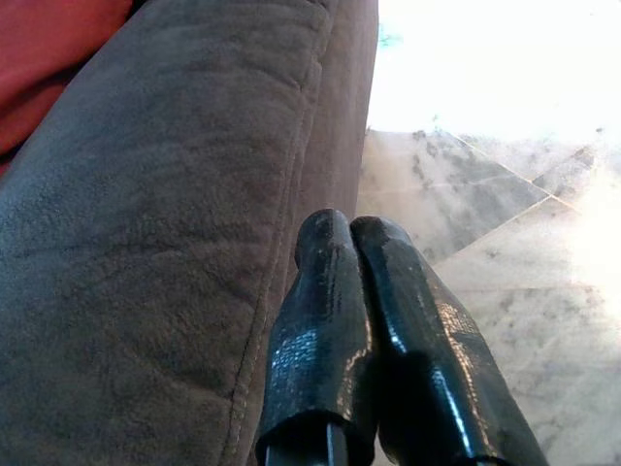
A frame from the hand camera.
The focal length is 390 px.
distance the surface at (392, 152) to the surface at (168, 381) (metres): 0.83
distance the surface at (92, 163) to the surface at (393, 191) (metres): 0.70
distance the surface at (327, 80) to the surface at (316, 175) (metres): 0.10
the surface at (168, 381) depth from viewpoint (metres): 0.14
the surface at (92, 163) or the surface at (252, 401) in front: surface at (252, 401)
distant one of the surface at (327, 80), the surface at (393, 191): surface at (393, 191)
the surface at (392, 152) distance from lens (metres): 0.90
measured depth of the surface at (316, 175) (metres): 0.28
